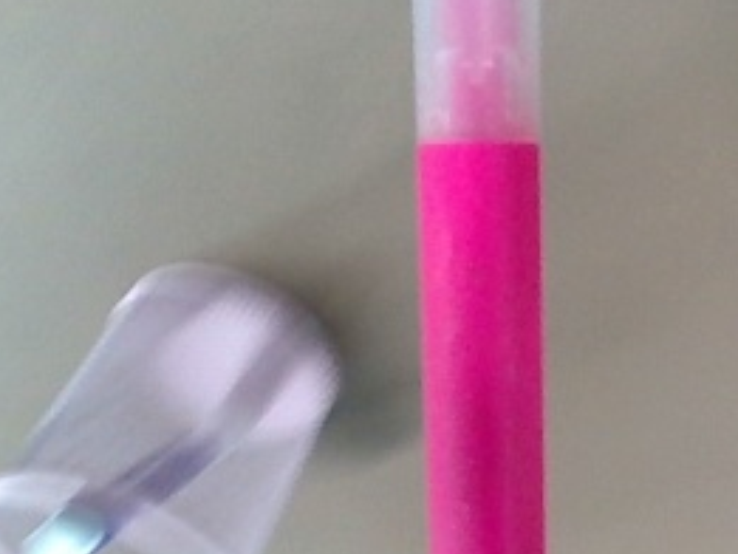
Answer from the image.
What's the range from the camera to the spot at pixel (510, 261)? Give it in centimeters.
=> 13.1 cm.
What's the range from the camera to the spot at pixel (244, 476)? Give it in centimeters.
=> 34.6 cm.
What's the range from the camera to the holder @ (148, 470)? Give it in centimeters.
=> 32.9 cm.
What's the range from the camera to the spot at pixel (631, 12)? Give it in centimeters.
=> 26.6 cm.
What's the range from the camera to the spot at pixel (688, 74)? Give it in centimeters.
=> 27.2 cm.
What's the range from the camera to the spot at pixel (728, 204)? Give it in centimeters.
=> 29.2 cm.
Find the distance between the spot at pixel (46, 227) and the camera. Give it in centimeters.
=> 39.7 cm.
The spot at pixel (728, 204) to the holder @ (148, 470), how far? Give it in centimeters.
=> 18.2 cm.
